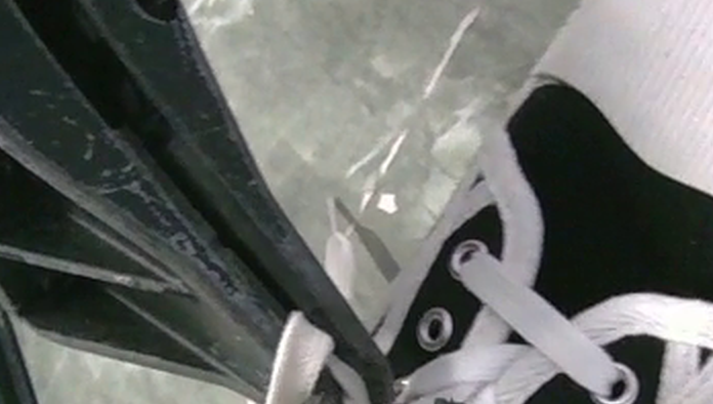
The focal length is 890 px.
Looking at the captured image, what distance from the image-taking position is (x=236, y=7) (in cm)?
35.9

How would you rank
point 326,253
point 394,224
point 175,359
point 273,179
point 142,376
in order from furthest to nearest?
point 142,376, point 273,179, point 326,253, point 394,224, point 175,359

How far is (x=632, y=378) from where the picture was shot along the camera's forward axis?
14.9 centimetres

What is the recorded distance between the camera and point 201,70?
0.16m

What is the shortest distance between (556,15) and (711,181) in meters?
0.10

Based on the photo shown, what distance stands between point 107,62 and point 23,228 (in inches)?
1.57

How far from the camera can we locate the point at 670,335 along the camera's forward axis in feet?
0.48

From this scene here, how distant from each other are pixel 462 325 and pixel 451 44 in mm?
112

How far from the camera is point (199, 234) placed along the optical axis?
0.493ft

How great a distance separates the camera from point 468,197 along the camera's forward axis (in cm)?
18.2

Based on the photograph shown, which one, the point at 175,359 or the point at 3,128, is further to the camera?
the point at 175,359

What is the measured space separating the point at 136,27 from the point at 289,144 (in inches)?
6.54

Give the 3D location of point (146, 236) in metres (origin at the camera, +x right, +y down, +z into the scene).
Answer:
(-0.034, 0.006, 0.147)

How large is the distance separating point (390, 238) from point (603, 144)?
11.6cm

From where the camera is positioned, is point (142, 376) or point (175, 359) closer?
point (175, 359)

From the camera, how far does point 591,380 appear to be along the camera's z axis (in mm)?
152

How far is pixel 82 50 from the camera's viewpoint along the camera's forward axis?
0.16 m

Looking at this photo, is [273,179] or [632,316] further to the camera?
[273,179]

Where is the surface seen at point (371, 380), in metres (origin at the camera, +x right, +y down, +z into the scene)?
(0.003, 0.032, 0.157)

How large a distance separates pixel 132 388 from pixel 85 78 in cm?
26.9

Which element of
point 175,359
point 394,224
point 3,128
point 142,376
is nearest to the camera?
point 3,128

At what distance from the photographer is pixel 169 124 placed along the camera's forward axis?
154mm

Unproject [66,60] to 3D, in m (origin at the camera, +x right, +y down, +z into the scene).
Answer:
(-0.049, -0.023, 0.158)
